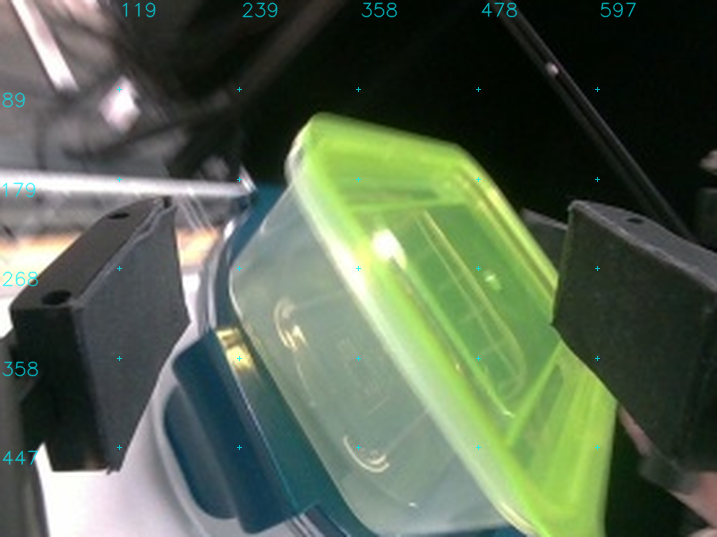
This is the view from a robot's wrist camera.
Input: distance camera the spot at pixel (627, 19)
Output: about 1.14 metres
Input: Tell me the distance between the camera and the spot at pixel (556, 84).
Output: about 1.21 metres
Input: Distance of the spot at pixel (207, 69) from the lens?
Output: about 1.52 metres
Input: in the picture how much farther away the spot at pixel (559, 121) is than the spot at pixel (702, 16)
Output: about 0.16 metres
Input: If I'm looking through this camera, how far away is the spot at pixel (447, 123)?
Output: about 1.34 metres
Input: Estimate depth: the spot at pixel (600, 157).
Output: about 1.22 metres
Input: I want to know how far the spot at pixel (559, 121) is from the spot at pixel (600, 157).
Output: about 0.12 metres
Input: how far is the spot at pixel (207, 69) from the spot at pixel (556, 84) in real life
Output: about 0.91 metres
